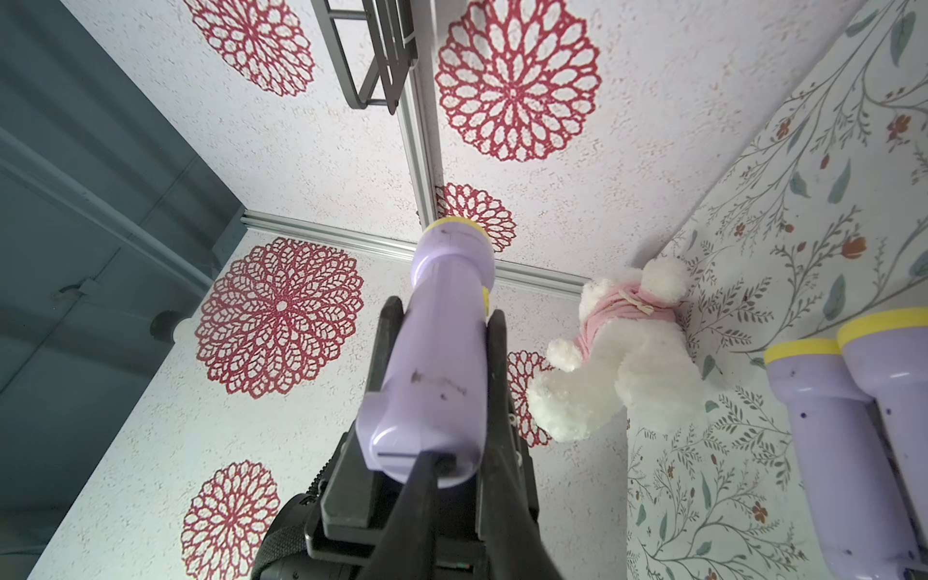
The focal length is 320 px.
Prompt: Follow the gripper's pointing line: does it get within 12 mm of the flashlight seen at (441, 352)?
[A] No
[B] Yes
Response: [A]

Prompt: The distance from the gripper fingertips to the plug seen at (402, 443) is what?
[A] 84 mm
[B] 42 mm
[C] 21 mm
Response: [C]

Prompt: find the forward offset of the flashlight seen at (441, 352) from the fingertips along the gripper's axis
In millimetres, please.
Response: 20 mm

